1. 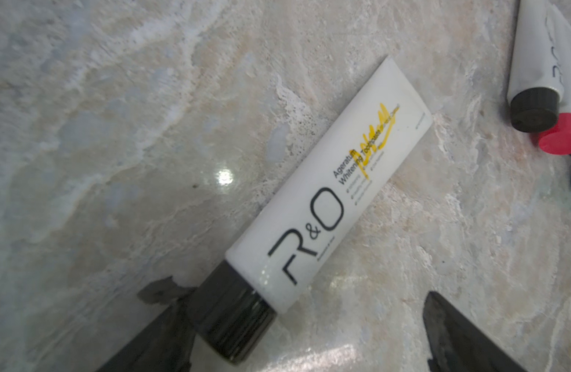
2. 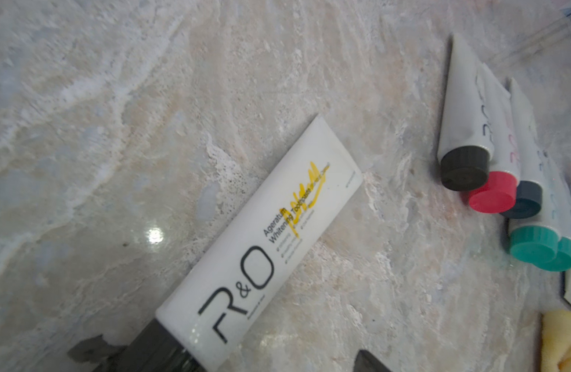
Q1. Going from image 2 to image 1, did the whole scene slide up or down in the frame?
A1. Up.

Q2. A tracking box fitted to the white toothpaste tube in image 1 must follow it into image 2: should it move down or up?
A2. Down.

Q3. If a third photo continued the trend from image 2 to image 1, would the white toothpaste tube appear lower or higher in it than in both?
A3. Higher.

